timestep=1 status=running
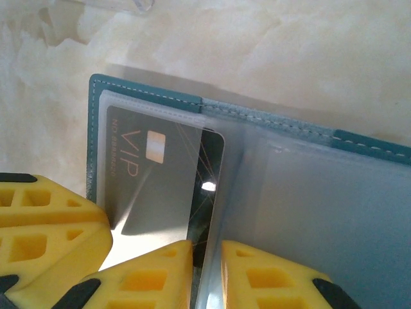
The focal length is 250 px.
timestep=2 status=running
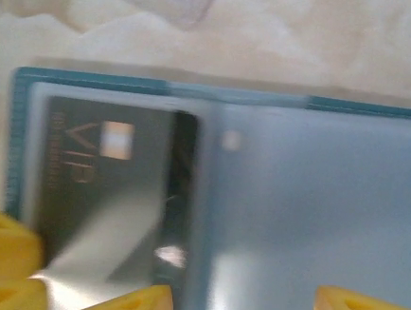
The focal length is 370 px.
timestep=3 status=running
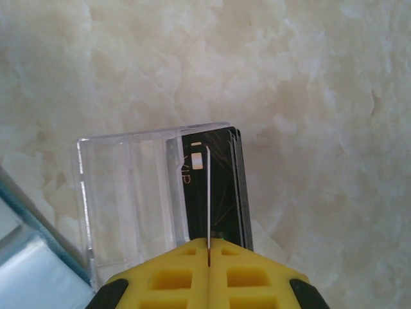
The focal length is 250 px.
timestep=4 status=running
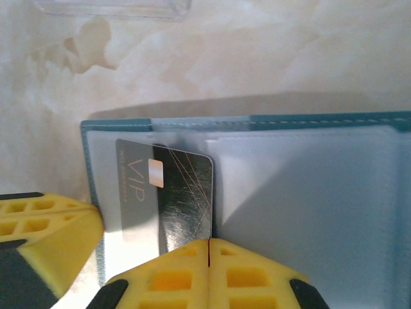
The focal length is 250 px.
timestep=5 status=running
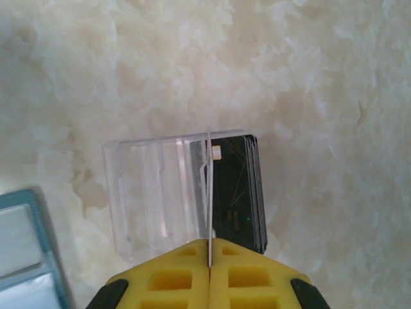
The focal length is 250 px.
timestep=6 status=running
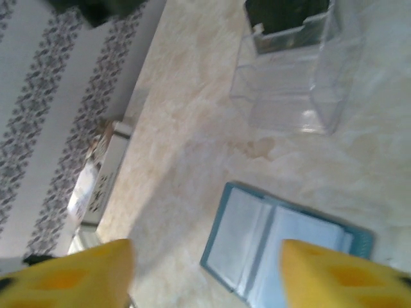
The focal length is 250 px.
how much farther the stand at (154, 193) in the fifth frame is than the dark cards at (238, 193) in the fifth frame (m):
0.050
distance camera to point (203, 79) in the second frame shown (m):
0.126
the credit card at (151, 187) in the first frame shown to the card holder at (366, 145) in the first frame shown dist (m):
0.075
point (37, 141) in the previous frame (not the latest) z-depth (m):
0.224
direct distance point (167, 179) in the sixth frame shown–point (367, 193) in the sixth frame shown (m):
0.298
